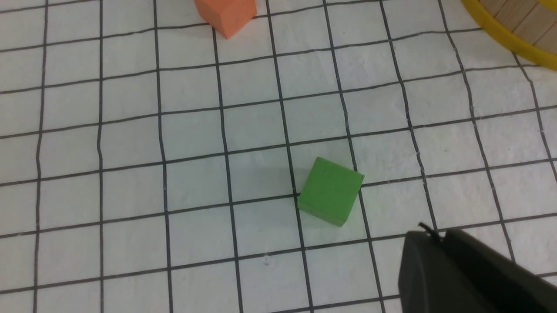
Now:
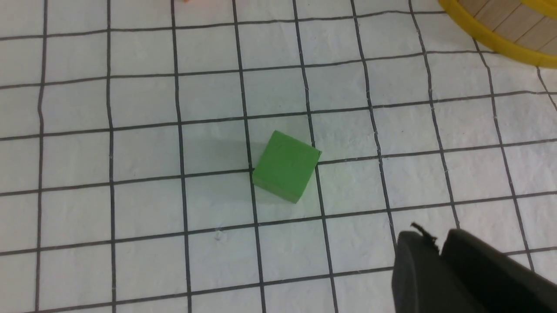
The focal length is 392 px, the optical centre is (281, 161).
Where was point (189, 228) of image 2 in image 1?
[239, 254]
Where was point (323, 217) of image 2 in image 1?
[370, 240]
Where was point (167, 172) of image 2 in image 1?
[216, 200]
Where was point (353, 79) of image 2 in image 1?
[392, 101]
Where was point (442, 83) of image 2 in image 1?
[483, 99]
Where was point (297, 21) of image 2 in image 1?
[333, 48]
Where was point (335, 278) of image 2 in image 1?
[385, 301]
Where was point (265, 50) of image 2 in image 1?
[303, 78]
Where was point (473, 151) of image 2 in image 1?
[521, 167]
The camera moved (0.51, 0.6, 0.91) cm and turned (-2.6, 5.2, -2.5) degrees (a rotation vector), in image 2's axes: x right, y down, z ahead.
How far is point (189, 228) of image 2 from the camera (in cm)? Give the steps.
Match in image 1: (239, 254)
Lens distortion: small
Corrected for the turn = (239, 254) rotated by (2.6, -5.2, 2.5) degrees = (199, 234)
Shift in x = 199 - 189 = 10 px
Pixels from centre = 199 - 281 = -82 px
Depth = (focal length * move right - pixels from centre * move ahead) / shift = (392 * 0.51 - (-82) * 0.91) / 10 = (199.92 - (-74.62)) / 10 = 274.54 / 10 = 27.5 cm
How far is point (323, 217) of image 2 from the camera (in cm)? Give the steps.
Match in image 1: (370, 240)
Lens distortion: small
Corrected for the turn = (370, 240) rotated by (2.6, -5.2, 2.5) degrees = (330, 223)
Shift in x = 330 - 323 = 7 px, too small to triangulate
Estimated depth ≈ 28.2 cm
